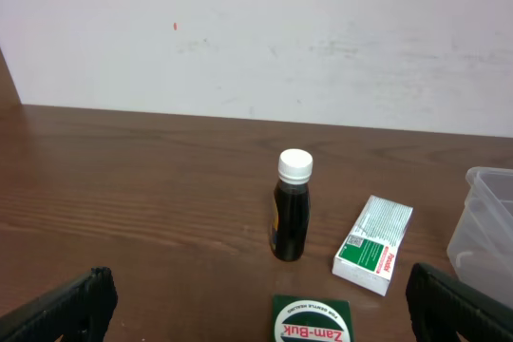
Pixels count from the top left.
To move the container at <502, 247> farther from the middle of the picture, which way would it have to go, right or left? right
Hooking the white-and-green box at <364, 259> and towing it leftward across the picture would take it which way, toward the centre or away from the centre? toward the centre
